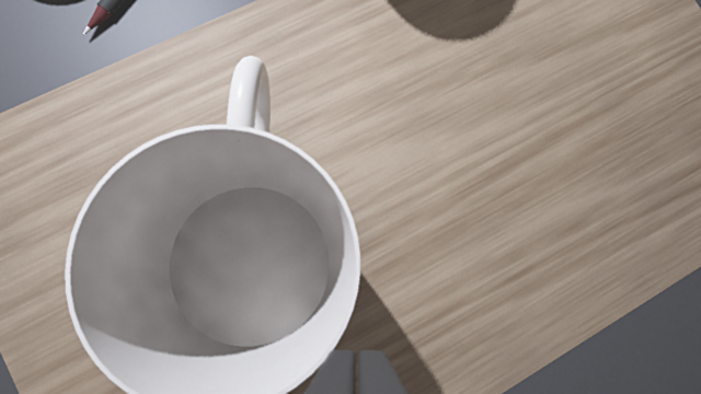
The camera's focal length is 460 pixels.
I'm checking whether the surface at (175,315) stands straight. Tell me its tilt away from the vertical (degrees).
8 deg.
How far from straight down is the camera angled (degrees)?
10 deg.
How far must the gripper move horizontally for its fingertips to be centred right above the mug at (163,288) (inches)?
2 in.
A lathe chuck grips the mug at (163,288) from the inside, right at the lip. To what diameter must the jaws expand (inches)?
3 in.
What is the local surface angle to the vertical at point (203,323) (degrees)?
89 deg.
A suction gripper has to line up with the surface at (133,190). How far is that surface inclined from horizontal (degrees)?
89 deg.
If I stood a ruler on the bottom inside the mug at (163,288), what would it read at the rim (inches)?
3 in.
